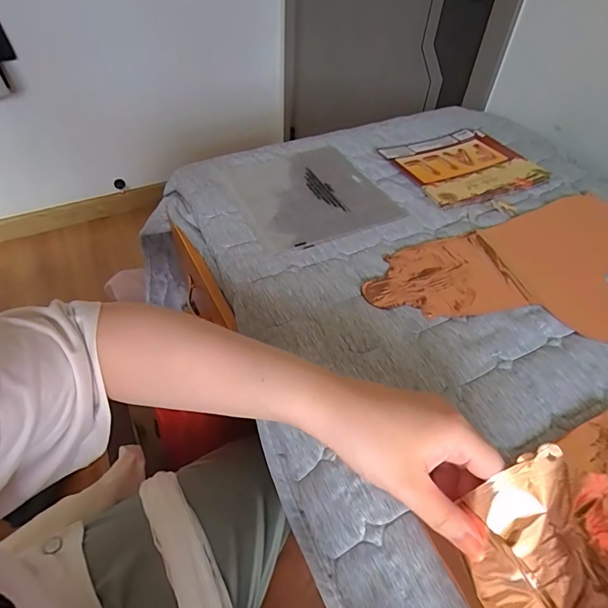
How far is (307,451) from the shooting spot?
36.1cm

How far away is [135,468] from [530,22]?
109.0cm

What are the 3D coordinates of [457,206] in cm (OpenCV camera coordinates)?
(21.3, -13.6, 56.8)

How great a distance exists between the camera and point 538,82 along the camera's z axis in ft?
2.916

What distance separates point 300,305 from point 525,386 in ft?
0.739

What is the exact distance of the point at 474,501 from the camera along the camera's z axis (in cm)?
26.9

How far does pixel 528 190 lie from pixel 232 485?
582mm

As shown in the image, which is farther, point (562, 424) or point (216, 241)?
point (216, 241)

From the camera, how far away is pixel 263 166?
1.986ft

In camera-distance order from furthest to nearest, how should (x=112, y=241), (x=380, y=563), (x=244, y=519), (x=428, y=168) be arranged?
(x=112, y=241)
(x=428, y=168)
(x=244, y=519)
(x=380, y=563)

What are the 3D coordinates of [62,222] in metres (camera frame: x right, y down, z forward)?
(-0.892, -0.302, 1.505)

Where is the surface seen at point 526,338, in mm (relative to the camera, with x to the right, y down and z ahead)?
(224, 34, 417)

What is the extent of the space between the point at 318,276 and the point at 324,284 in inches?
0.61

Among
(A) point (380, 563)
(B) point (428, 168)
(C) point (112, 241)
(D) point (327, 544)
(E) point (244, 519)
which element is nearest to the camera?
(A) point (380, 563)

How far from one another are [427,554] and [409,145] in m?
0.589

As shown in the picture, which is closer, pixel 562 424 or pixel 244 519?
pixel 562 424

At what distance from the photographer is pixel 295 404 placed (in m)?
0.279

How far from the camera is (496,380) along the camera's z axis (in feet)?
1.253

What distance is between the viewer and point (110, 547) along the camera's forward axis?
1.463 ft

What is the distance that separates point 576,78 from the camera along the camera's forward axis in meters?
0.854

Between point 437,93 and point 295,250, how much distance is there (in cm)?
83.2

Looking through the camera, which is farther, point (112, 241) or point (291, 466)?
point (112, 241)

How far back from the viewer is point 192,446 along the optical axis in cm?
65.3
